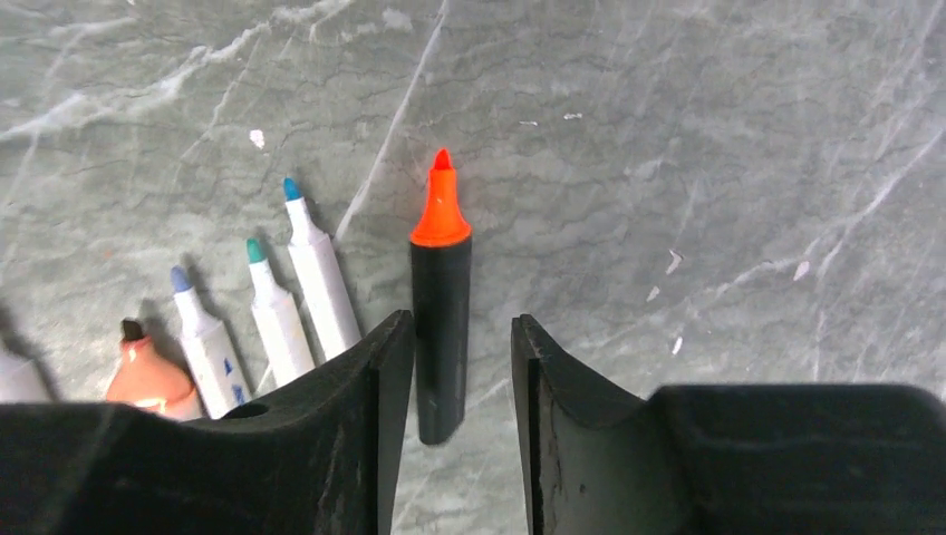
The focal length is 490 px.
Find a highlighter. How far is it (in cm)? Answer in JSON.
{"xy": [442, 236], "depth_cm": 15.2}
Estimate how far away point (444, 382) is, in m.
0.170
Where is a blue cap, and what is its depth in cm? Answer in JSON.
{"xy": [182, 284], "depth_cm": 13.9}
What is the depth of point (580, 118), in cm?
17.3
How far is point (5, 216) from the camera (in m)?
0.127
